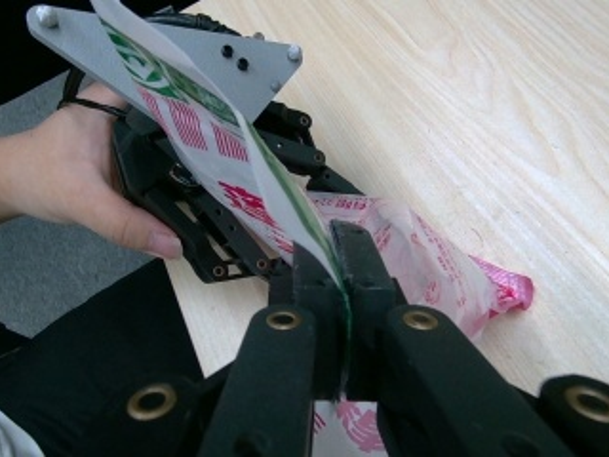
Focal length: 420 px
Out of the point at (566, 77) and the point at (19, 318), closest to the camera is the point at (566, 77).
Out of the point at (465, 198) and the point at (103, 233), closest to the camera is the point at (103, 233).
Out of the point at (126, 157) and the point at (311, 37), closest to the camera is the point at (126, 157).
